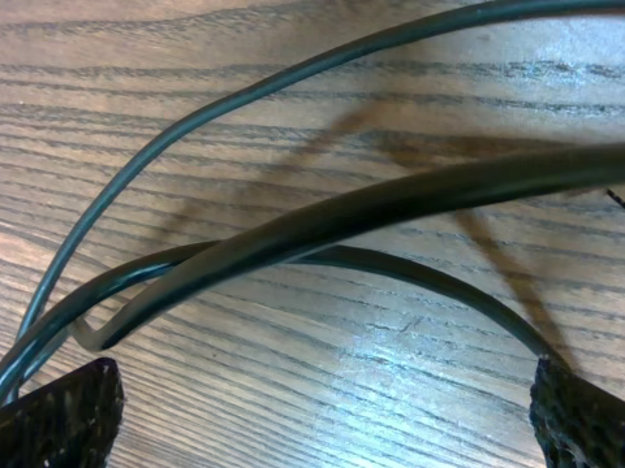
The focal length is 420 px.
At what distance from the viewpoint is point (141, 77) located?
12.2 centimetres

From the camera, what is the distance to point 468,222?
0.362 feet

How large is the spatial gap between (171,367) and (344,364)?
64 millimetres

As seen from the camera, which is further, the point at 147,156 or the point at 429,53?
the point at 147,156

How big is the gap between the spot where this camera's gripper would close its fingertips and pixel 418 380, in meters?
0.046

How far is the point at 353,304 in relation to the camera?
4.98 inches

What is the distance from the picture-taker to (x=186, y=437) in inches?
6.38

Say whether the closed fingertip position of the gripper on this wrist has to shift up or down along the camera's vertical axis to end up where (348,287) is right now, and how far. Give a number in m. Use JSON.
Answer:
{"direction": "up", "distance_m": 0.018}

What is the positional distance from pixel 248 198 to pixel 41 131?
7.1cm

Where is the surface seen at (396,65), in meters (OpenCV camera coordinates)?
(0.021, -0.042, 0.103)

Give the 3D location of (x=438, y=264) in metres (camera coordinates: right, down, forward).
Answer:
(0.035, 0.008, 0.116)

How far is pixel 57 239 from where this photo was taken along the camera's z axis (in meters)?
0.148

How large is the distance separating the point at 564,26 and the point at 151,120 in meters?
0.109

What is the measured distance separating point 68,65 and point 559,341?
16.1 cm

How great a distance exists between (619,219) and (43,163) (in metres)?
0.168

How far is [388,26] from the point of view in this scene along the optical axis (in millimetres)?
101

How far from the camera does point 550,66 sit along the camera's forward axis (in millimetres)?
95

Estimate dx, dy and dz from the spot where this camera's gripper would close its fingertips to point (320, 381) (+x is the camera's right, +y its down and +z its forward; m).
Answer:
(-0.001, 0.014, 0.043)

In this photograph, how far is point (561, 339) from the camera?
113 mm

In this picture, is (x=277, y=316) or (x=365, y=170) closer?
(x=365, y=170)

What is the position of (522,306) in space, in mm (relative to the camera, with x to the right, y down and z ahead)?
(58, 20, 113)

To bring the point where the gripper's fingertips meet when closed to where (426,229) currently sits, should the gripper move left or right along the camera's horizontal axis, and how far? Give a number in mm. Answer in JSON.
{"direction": "right", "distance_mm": 27}

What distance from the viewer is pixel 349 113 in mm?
110

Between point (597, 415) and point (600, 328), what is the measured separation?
4.8 cm

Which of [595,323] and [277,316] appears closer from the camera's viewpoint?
[595,323]
